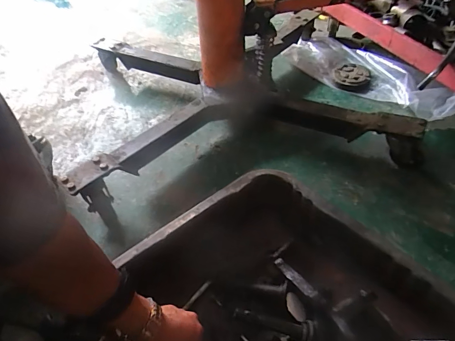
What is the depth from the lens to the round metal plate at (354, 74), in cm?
104.3
